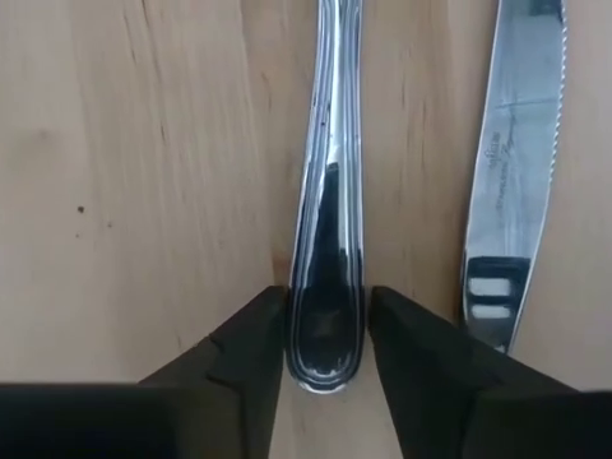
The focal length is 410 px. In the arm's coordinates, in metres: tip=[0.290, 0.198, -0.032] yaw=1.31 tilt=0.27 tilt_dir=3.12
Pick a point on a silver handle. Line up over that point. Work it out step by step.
Silver handle: at (325, 191)
Where the gripper would land: (335, 301)
Offset right in the picture ≈ -0.003 m
Offset up in the picture ≈ 0.028 m
Picture right, in the arm's axes = (cos(yaw), sin(yaw)) = (cos(1.31), sin(1.31)) = (0.258, 0.966)
Picture up, in the arm's axes = (-sin(yaw), cos(yaw)) = (-0.966, 0.258)
Move = offset right × picture right + offset up × picture up = -0.003 × (0.258, 0.966) + 0.028 × (-0.966, 0.258) = (-0.028, 0.004) m
New position = tip + move = (0.290, 0.198) + (-0.028, 0.004) = (0.262, 0.202) m
Length of the move = √((-0.028)² + 0.004²) = 0.028 m
Lined up already (within 0.02 m)? 0.028 ≥ 0.02, so no
